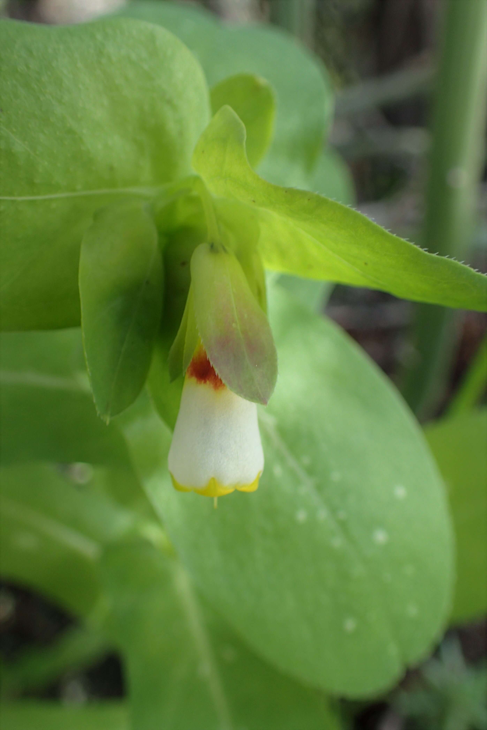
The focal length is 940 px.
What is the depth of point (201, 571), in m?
0.09
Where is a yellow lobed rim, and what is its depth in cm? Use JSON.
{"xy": [217, 487], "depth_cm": 7.1}
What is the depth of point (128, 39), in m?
0.07
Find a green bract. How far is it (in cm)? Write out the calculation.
Position in the image: (119, 301)
Edges: (115, 413), (123, 203)
Span in the image = sqrt((123 - 115)^2 + (413 - 203)^2) = 210 px
Physical span: about 1.7 cm
Distance from the camera = focal length * physical span / span in the image = 940 * 1.7 / 210 = 7.6 cm
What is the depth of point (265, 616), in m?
0.09
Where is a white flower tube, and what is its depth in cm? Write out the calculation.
Position in the image: (214, 436)
Edges: (199, 346), (223, 493)
Span in the image = sqrt((223 - 199)^2 + (493 - 346)^2) = 149 px
Physical span: about 1.1 cm
Distance from the camera = focal length * physical span / span in the image = 940 * 1.1 / 149 = 6.9 cm
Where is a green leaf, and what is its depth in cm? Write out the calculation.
Position in the image: (324, 520)
Edges: (289, 296), (341, 693)
Span in the image = sqrt((341 - 289)^2 + (693 - 296)^2) = 400 px
Physical span: about 3.9 cm
Distance from the camera = focal length * physical span / span in the image = 940 * 3.9 / 400 = 9.2 cm
